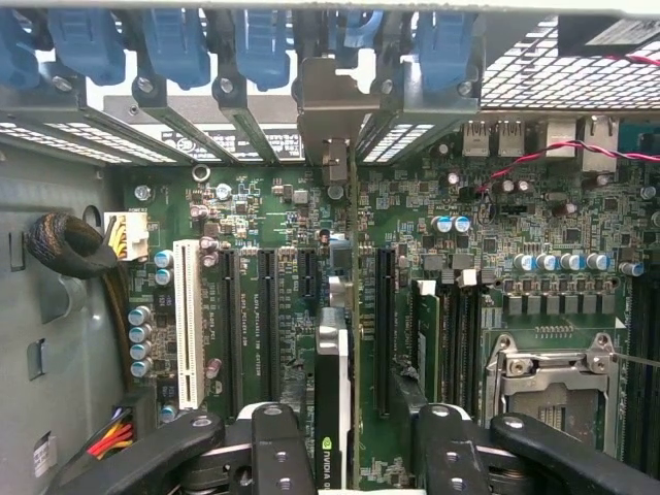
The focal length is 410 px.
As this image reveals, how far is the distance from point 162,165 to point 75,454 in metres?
0.138

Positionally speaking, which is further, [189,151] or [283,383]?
[283,383]

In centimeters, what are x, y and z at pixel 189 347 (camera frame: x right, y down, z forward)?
(-7.1, 4.8, 20.7)

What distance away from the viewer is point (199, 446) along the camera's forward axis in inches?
3.49

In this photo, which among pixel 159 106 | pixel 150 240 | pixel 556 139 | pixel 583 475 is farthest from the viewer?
pixel 150 240

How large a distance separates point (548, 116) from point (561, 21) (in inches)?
4.44

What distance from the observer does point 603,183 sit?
0.207m

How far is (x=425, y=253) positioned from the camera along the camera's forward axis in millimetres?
218

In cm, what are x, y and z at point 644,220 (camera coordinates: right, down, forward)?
(17.3, -1.8, 22.1)

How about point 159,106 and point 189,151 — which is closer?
point 159,106

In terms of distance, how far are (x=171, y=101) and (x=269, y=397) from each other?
16.4cm

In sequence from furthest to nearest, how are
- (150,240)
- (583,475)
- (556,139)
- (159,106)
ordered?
(150,240), (556,139), (159,106), (583,475)

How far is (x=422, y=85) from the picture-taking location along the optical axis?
0.103 metres

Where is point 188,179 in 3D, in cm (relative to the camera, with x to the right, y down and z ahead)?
(-7.3, -3.8, 21.0)

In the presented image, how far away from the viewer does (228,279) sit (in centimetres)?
21.1

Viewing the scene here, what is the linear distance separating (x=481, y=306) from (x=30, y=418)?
0.209 m

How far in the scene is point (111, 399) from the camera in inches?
8.12

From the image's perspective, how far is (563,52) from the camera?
8.8 centimetres

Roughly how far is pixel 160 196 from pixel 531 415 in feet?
0.768

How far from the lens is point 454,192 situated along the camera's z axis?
215 millimetres

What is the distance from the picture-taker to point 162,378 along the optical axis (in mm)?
216

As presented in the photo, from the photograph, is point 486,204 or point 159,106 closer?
point 159,106

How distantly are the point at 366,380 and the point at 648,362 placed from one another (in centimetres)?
15.8
